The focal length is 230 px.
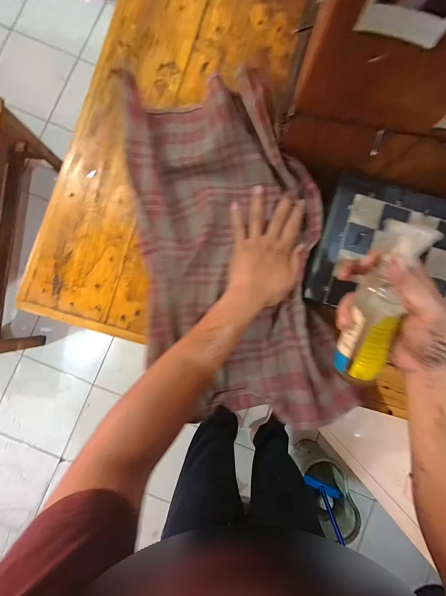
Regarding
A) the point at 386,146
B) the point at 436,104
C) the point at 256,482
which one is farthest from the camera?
the point at 256,482

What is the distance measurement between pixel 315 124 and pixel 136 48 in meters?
0.331

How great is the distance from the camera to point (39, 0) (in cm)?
127.7

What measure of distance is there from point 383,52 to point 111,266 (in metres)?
0.375

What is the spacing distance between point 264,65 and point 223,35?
0.276 ft

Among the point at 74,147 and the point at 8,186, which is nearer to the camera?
the point at 74,147

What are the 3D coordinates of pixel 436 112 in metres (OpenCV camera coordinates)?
(0.199, -0.173, 0.217)

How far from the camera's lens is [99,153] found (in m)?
0.369

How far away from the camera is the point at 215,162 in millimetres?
340

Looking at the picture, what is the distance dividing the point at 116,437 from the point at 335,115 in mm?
410

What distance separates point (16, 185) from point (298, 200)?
4.463 ft

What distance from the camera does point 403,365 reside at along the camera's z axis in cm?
25.3

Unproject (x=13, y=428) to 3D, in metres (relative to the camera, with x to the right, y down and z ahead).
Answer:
(-1.074, 0.668, 1.197)

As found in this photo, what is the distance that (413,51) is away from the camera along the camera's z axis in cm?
18.2

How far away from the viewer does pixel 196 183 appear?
1.172 ft

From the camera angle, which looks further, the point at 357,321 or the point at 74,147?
the point at 74,147

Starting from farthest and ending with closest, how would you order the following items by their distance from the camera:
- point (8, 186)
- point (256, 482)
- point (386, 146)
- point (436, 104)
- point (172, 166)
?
point (8, 186) → point (256, 482) → point (172, 166) → point (386, 146) → point (436, 104)

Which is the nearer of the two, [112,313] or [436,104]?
[436,104]

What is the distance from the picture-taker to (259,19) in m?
0.374

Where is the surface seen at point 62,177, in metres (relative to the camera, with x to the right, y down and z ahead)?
(-0.245, -0.184, 0.356)

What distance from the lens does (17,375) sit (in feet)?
3.964

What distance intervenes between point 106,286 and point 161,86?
12.88 inches

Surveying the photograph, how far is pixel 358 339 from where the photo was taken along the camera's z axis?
257 millimetres
